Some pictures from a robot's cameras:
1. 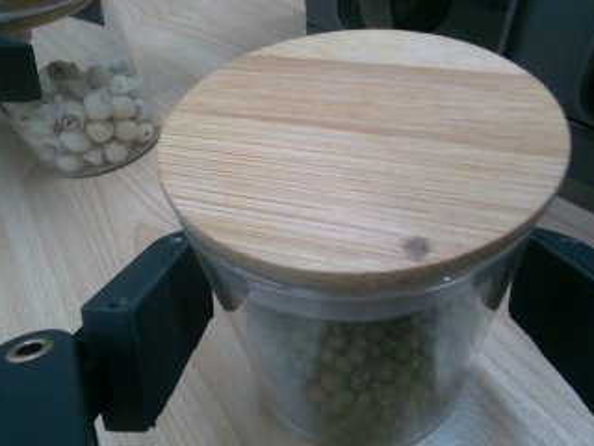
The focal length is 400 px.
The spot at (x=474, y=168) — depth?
approximately 7.3 centimeters

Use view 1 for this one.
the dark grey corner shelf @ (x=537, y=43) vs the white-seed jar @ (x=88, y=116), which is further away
the white-seed jar

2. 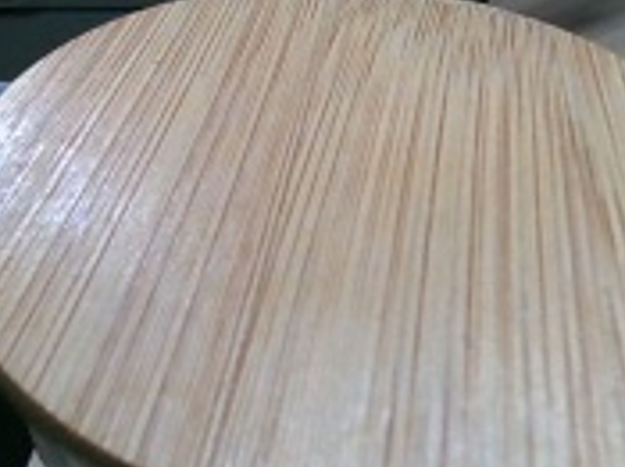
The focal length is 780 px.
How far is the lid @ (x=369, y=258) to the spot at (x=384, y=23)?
approximately 3.4 centimeters

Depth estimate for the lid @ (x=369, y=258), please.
approximately 5.6 centimeters

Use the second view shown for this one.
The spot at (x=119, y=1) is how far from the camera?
approximately 16.4 centimeters

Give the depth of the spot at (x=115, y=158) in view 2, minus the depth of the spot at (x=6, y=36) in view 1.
-11.9 centimeters

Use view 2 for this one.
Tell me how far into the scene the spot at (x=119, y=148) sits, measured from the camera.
approximately 6.3 centimeters

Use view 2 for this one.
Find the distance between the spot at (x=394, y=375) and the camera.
approximately 4.9 centimeters

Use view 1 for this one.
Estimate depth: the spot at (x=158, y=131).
approximately 23.2 centimeters

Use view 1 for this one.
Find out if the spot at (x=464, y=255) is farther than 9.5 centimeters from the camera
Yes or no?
no

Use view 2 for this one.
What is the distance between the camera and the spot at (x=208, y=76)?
approximately 7.1 centimeters

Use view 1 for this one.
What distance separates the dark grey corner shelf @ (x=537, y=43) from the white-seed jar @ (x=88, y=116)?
approximately 20.8 centimeters

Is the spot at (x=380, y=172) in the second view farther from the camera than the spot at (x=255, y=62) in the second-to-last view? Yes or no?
no

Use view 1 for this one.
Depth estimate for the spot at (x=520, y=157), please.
approximately 7.3 centimeters

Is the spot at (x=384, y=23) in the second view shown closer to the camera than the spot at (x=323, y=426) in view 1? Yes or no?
yes

